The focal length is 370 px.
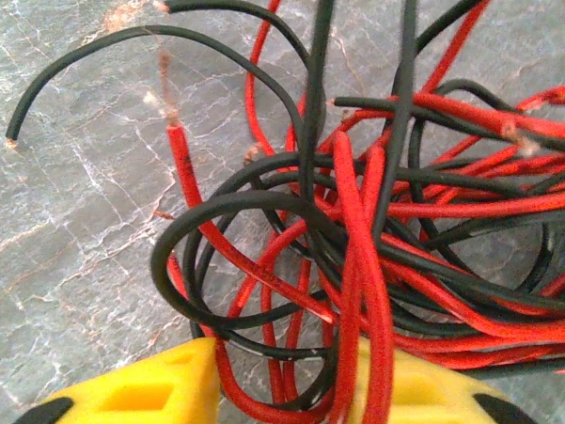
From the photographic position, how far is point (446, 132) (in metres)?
0.139

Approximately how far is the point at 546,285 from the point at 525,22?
114 millimetres

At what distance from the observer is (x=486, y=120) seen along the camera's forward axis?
84 mm

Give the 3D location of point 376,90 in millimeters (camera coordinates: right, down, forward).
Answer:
(36, -47, 143)

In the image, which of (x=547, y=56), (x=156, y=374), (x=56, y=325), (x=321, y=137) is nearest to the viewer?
(x=156, y=374)

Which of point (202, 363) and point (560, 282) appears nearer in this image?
point (202, 363)

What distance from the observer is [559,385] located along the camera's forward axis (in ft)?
0.367

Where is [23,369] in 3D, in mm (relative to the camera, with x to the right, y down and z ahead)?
(-73, 45, 102)

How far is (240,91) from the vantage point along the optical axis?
13.8 cm

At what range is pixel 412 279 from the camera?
0.088 metres

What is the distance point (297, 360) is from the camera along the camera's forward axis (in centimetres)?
10.0

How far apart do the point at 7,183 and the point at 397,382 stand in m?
0.130

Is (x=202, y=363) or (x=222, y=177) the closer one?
(x=202, y=363)

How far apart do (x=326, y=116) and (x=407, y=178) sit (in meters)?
0.056

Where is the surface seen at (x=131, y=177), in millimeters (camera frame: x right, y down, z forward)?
(-51, -12, 124)

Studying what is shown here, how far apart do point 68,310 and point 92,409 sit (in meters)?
0.059

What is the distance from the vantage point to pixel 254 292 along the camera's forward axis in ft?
0.374

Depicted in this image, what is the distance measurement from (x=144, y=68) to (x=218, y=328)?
4.01 inches

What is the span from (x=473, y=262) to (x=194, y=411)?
0.102 meters

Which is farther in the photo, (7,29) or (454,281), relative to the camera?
(7,29)

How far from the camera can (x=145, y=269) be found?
11.4cm

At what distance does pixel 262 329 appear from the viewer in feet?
0.354

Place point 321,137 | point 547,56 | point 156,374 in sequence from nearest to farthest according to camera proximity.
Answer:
point 156,374 < point 321,137 < point 547,56
